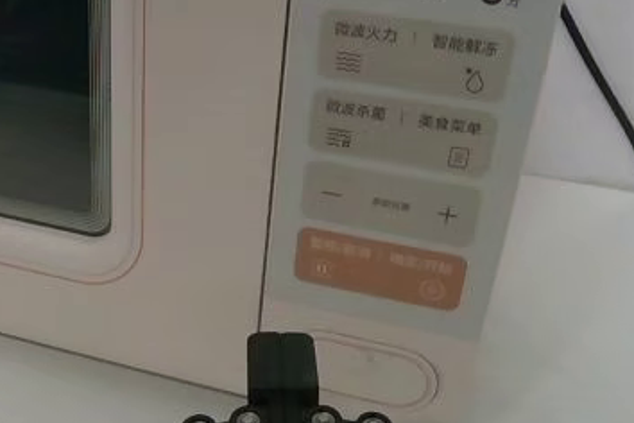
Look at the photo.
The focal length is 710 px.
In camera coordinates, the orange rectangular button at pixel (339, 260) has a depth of 25.2 centimeters.
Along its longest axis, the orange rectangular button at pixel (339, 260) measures 5.8 centimeters.
